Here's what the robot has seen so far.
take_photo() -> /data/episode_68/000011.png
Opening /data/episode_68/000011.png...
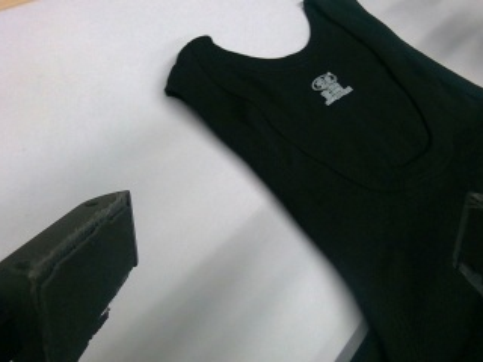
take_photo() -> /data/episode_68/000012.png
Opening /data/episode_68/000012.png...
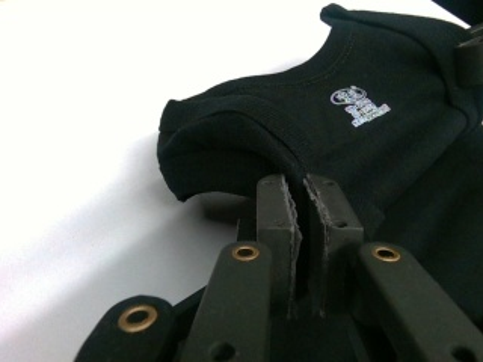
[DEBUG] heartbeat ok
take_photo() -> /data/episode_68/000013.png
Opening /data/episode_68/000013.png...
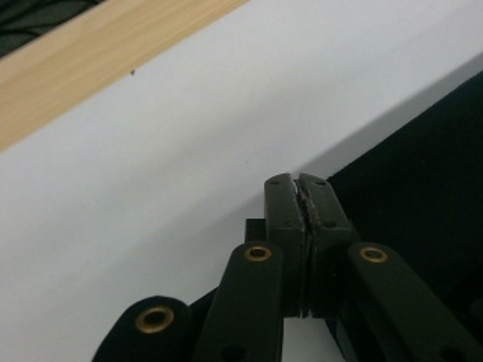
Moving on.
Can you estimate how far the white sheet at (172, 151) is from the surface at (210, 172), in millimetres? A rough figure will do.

26 millimeters.

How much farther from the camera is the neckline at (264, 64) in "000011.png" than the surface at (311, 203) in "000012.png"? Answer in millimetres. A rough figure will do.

143 millimeters.

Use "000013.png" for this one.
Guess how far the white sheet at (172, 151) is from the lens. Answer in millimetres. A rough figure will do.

190 millimeters.

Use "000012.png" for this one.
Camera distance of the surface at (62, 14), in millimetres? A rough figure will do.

257 millimeters.

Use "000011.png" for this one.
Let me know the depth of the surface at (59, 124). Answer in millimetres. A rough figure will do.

188 millimeters.

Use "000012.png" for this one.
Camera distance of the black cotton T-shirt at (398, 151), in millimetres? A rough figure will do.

151 millimeters.

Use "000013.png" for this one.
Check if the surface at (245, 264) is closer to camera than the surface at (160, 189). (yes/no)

Yes.

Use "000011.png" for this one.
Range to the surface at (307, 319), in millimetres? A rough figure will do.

162 millimeters.

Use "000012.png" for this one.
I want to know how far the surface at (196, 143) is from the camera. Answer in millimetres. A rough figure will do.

128 millimeters.

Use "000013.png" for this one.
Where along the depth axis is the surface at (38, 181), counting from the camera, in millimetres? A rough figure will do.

196 millimeters.

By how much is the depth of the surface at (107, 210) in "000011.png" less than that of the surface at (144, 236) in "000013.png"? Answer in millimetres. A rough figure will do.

100 millimeters.

